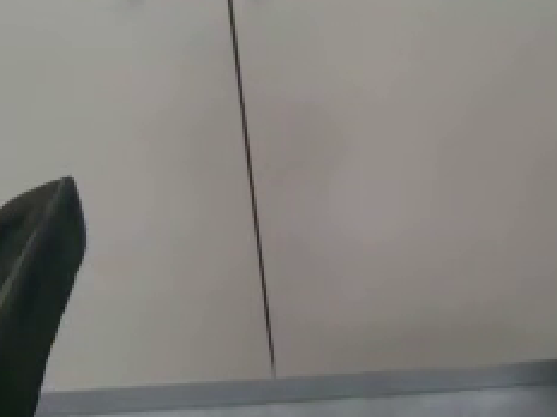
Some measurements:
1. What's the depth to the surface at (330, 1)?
The z-distance from the camera to the surface at (330, 1) is 50.3 centimeters.
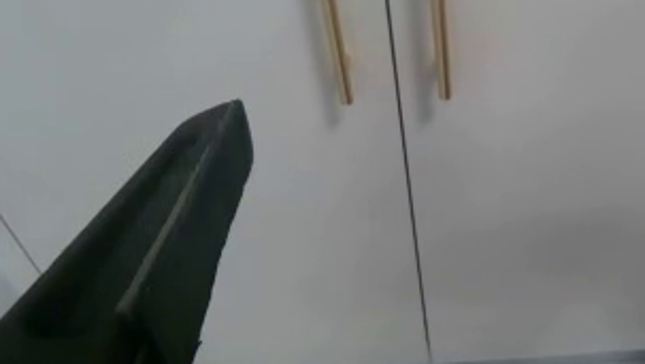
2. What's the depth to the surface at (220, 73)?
The z-distance from the camera to the surface at (220, 73) is 56.8 centimeters.
